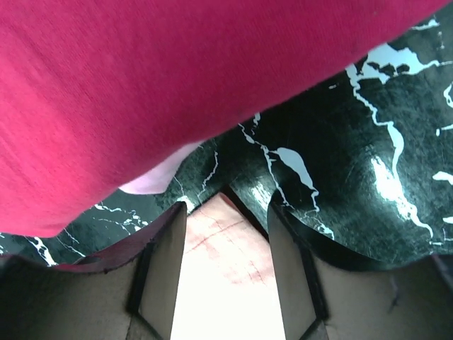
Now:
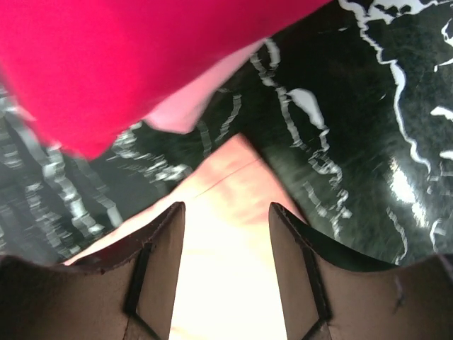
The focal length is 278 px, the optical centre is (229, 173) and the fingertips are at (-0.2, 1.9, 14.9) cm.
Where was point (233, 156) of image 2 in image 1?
[216, 216]
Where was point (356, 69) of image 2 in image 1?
[348, 130]
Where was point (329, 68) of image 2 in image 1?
[318, 127]
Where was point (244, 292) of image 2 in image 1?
out of view
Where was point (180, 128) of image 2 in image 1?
[155, 190]
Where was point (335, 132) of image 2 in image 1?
[328, 192]
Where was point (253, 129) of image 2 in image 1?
[235, 189]
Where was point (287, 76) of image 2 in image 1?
[271, 134]
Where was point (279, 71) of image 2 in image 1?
[262, 129]
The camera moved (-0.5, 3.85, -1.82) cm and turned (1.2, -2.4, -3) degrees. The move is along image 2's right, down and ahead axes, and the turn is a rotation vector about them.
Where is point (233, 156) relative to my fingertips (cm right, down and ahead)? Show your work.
In image 1: (216, 216)
Lens distortion: small
With the camera's turn undone = (216, 216) rotated by (-1.2, 2.4, 3) degrees = (225, 221)
Disparity in y = 221 - 156 = 65 px
Pixels from centre = 221 - 173 = 48 px
Depth = (focal length * move down - pixels from centre * move ahead) / disparity = (278 * 3.85 - 48 * (-1.82)) / 65 = (1070.3 - (-87.36)) / 65 = 1157.66 / 65 = 17.8 cm
Right of the camera = (x - centre x) * depth / focal length = (233 - 229) * 17.8 / 278 = 0.3 cm
Down from the camera = (y - centre y) * depth / focal length = (156 - 173) * 17.8 / 278 = -1.1 cm
Offset = (right, down, depth) - fingertips = (0.3, -1.1, 17.8) - (-0.2, 1.9, 14.9) = (0.5, -3.0, 2.9) cm
Between the fingers? no
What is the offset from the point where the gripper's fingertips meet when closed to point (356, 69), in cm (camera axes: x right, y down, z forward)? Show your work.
In image 1: (348, 130)
Lens distortion: small
With the camera's turn undone = (348, 130) rotated by (-1.2, 2.4, 3) degrees = (364, 142)
Disparity in y = 142 - 69 = 73 px
Pixels from centre = 142 - 173 = -31 px
Depth = (focal length * move down - pixels from centre * move ahead) / disparity = (278 * 3.85 - (-31) * (-1.82)) / 73 = (1070.3 - 56.42) / 73 = 1013.88 / 73 = 13.9 cm
Right of the camera = (x - centre x) * depth / focal length = (356 - 229) * 13.9 / 278 = 6.3 cm
Down from the camera = (y - centre y) * depth / focal length = (69 - 173) * 13.9 / 278 = -5.2 cm
Offset = (right, down, depth) - fingertips = (6.3, -5.2, 13.9) - (-0.2, 1.9, 14.9) = (6.5, -7.1, -1.0) cm
Between the fingers? no
